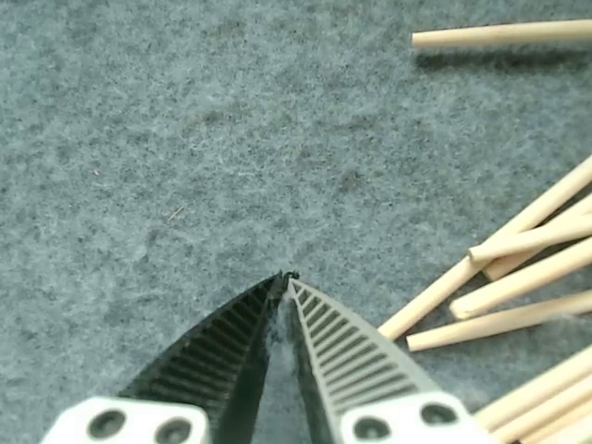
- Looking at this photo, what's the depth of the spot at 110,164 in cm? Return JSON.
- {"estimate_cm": 14.2}
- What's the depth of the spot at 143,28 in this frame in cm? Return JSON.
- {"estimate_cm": 14.5}
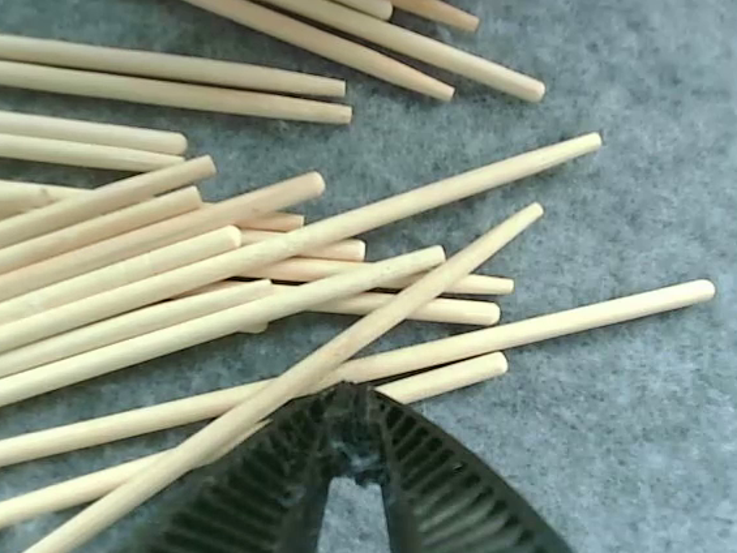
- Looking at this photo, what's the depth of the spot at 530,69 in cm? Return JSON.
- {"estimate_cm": 16.0}
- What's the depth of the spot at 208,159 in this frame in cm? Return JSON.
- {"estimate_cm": 13.7}
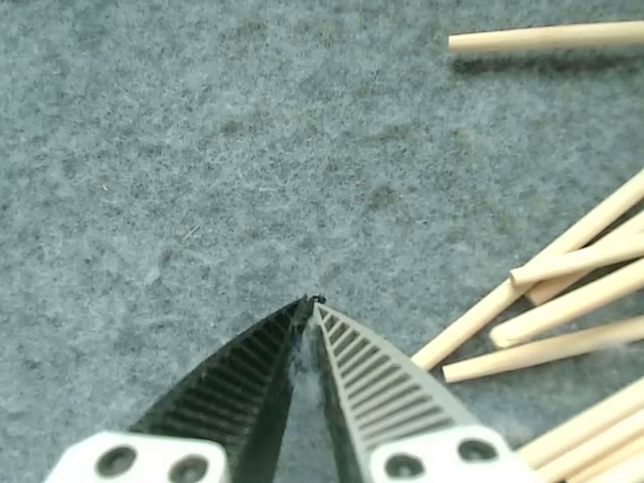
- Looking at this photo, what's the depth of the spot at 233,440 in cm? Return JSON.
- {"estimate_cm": 8.0}
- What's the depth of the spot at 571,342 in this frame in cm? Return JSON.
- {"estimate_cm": 11.8}
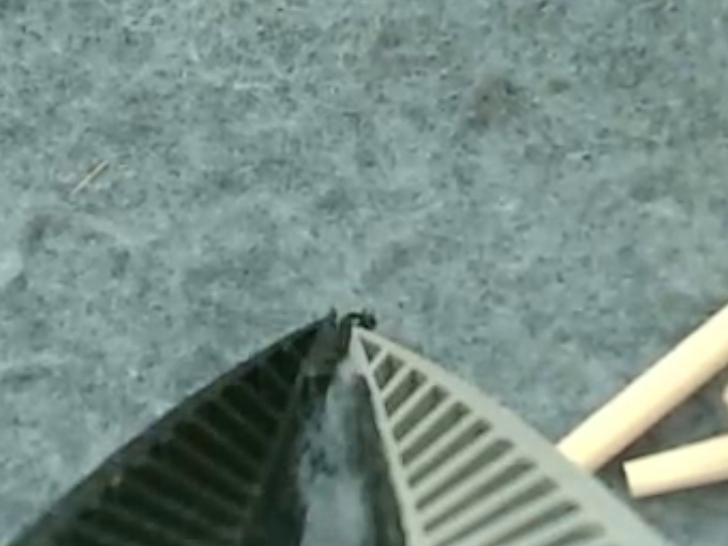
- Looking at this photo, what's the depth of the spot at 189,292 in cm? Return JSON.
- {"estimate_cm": 13.5}
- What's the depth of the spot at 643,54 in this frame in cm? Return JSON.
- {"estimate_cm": 12.7}
